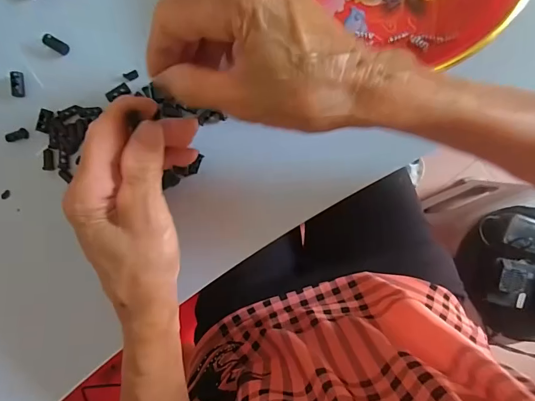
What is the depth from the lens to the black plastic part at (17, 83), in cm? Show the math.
Edge pixels: (16, 71), (18, 98)
Actual span parallel to the image plane ≈ 2.1 cm
Span in pixels = √((18 - 16)² + (98 - 71)²) = 27 px
Focal length ≈ 360 px
Depth = focal length × actual span / span in pixels = 360 × 2.1 / 27 = 28.0 cm
